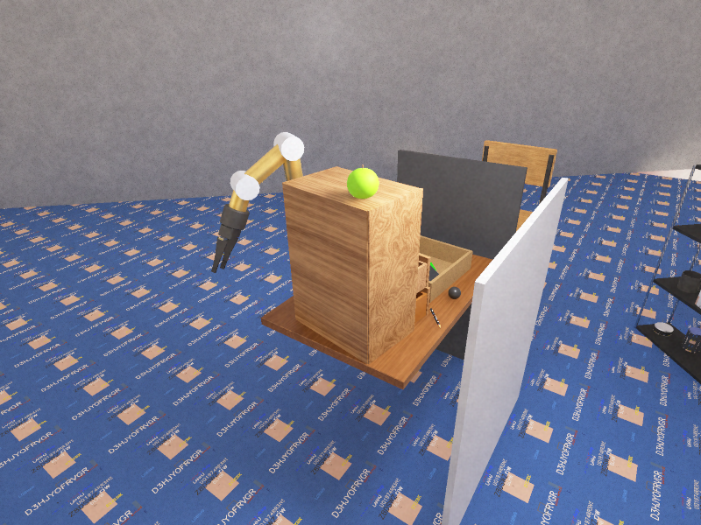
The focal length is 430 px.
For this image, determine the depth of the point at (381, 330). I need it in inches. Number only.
46.0

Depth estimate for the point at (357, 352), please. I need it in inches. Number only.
46.9

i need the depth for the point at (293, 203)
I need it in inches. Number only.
45.4

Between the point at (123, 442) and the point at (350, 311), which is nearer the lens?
point at (350, 311)

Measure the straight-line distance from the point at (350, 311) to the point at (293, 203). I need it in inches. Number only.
13.0

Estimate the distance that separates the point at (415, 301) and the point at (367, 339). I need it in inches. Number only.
8.1

